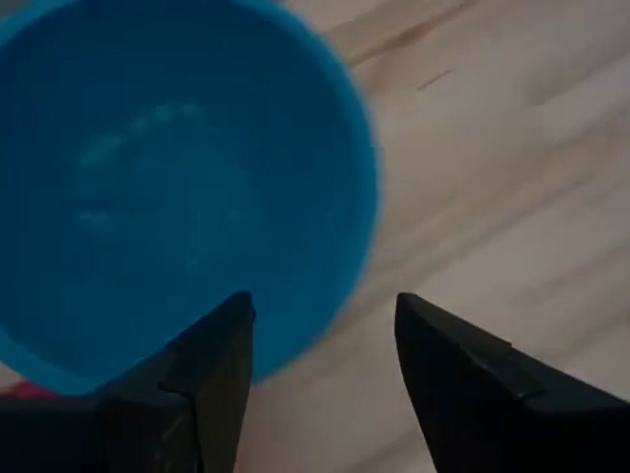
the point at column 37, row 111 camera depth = 159 mm
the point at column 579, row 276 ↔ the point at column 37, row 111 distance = 261 mm
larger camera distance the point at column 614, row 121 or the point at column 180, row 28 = the point at column 614, row 121
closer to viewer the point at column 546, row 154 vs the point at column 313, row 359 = the point at column 313, row 359
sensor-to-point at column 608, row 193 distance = 232 mm
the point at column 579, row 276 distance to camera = 223 mm
